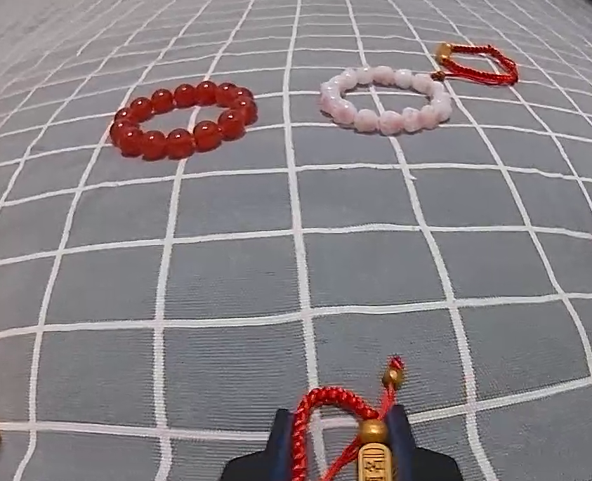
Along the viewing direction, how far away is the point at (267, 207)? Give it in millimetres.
It's 172 mm away.
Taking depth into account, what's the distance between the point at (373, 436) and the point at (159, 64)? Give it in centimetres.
Around 28.6 cm.
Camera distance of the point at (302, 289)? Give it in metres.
I'd say 0.143 m.
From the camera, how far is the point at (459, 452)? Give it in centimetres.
Around 10.2 cm.
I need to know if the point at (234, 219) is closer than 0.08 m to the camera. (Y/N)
N
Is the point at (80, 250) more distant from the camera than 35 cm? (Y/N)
N
